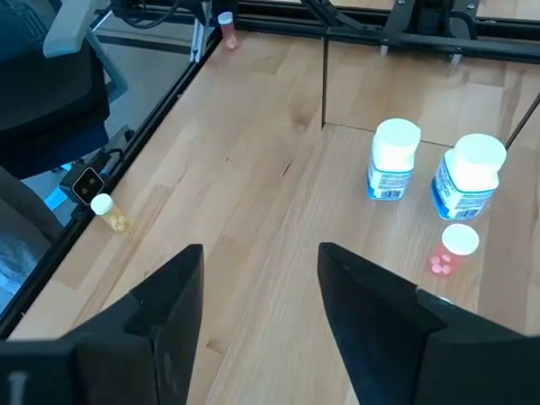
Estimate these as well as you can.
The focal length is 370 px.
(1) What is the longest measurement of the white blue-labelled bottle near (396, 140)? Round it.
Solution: 0.09 m
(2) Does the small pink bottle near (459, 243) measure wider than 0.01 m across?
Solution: yes
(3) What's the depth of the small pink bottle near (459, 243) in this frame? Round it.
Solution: 0.30 m
